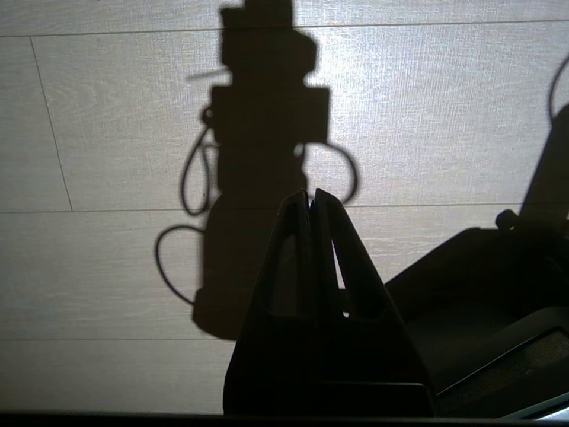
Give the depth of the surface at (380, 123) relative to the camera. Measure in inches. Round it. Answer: 17
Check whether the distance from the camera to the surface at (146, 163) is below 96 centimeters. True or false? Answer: true
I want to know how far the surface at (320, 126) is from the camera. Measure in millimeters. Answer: 433
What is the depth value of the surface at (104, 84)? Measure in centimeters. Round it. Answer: 42
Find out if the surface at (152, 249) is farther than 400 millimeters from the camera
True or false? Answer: true
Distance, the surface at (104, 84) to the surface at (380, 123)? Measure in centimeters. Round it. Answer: 31
